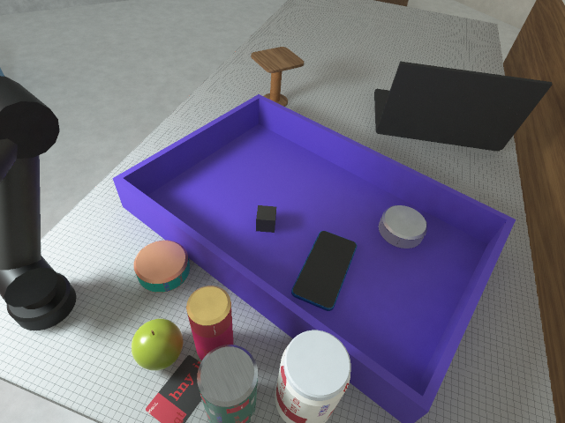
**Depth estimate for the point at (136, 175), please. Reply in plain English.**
The camera is 685 mm from the point at (136, 175).

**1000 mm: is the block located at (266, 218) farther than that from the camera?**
no

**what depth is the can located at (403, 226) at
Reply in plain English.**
I'd estimate 680 mm.

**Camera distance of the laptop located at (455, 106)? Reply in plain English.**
Estimated at 836 mm.

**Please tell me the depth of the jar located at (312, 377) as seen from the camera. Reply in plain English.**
Looks like 394 mm.

